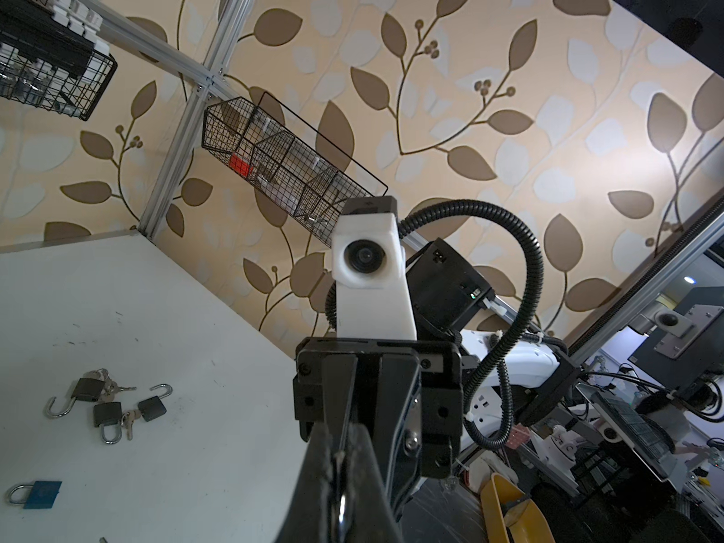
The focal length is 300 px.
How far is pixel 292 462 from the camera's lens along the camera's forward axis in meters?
0.55

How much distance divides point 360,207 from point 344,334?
0.08 metres

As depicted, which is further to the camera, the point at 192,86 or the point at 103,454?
the point at 192,86

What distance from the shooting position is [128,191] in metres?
0.70

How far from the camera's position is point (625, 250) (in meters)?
0.66

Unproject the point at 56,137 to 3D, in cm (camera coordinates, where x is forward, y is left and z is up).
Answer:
(49.8, 54.3, 22.2)

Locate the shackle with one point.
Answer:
(342, 508)

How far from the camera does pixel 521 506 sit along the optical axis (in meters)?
0.78

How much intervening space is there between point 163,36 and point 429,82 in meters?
0.54

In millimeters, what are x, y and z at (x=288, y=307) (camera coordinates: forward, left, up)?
(816, 205, -91)

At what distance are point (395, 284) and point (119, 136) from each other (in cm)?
73.8

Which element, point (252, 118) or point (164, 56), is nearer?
point (164, 56)

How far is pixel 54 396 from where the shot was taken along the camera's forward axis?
0.39 m

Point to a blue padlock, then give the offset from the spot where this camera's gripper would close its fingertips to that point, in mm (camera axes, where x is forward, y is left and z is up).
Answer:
[41,493], offset (215, 347, -179)

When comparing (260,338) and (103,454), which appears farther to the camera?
(260,338)

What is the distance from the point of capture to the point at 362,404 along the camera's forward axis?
0.582 ft

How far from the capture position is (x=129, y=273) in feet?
2.09

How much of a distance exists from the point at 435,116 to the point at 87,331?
0.77m

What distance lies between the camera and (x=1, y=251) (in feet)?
1.65
